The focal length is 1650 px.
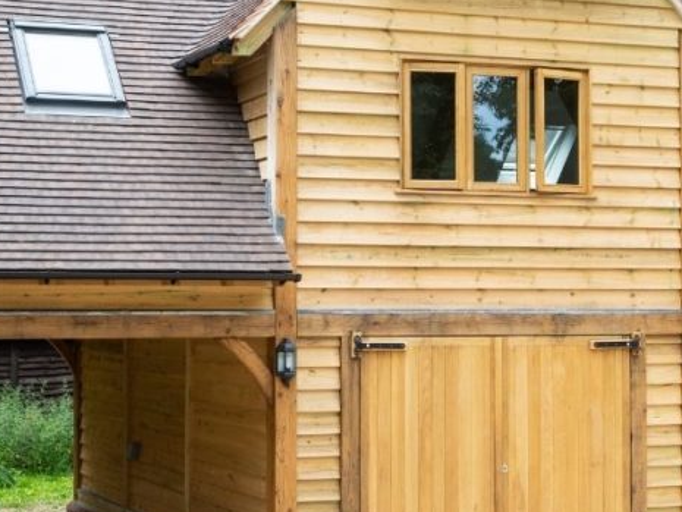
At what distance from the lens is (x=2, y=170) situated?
39.9 feet

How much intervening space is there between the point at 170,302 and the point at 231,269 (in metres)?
0.57

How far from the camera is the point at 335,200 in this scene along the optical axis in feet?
40.4

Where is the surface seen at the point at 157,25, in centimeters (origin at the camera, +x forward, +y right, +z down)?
(1414, -156, -196)

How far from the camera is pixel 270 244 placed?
12096 millimetres

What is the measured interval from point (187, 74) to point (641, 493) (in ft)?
16.3

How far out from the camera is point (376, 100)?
12.5m

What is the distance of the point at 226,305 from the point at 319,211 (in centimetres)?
98

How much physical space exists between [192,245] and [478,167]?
7.67 ft

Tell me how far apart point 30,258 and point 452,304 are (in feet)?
10.5

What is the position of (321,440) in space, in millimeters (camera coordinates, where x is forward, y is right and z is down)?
(12167, -138, 1354)

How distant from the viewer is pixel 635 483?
1292 centimetres

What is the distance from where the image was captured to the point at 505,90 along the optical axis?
1280cm

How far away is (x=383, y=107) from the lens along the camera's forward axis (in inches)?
491

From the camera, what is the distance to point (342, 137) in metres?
12.3

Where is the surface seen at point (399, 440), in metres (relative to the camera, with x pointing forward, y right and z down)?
(12.36, 0.44, 1.38)

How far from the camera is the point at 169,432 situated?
1482 cm

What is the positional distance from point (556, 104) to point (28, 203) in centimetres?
413
